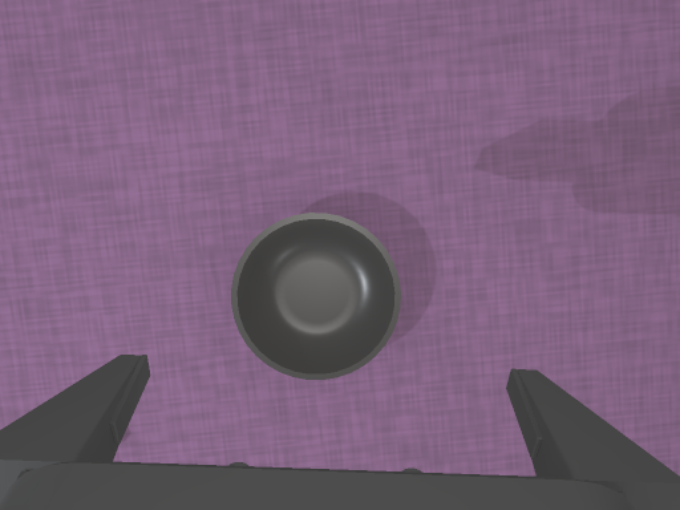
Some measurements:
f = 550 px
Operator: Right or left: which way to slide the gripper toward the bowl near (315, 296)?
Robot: For the bowl near (315, 296), it's left.
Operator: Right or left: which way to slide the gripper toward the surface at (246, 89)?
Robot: For the surface at (246, 89), it's left.
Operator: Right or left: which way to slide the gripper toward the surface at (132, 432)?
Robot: For the surface at (132, 432), it's left.
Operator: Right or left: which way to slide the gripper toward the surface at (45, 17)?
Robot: For the surface at (45, 17), it's left.
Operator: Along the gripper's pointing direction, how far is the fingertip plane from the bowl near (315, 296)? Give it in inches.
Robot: Estimated 4.5 in.
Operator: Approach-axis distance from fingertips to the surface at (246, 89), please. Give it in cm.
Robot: Roughly 16.1 cm ahead of the tips.
